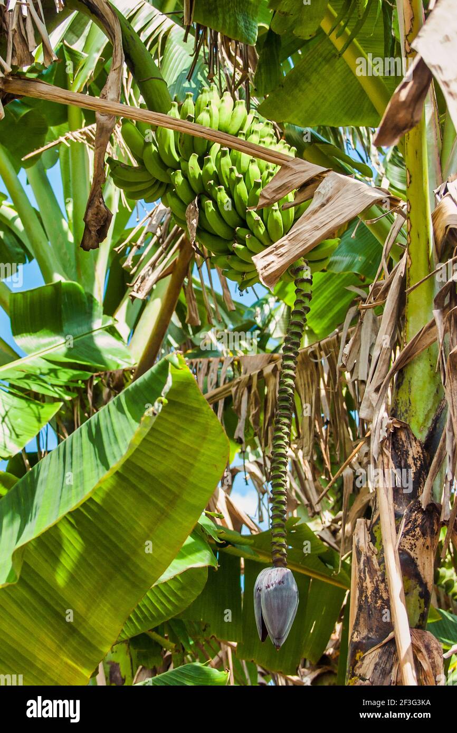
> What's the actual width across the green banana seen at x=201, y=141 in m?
0.04 m.
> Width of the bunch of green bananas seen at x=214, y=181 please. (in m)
0.38 m.
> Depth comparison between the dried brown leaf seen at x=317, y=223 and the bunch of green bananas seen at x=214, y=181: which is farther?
The bunch of green bananas.
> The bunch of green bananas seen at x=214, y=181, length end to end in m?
0.65 m.
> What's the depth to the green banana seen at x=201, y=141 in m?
2.82 m.
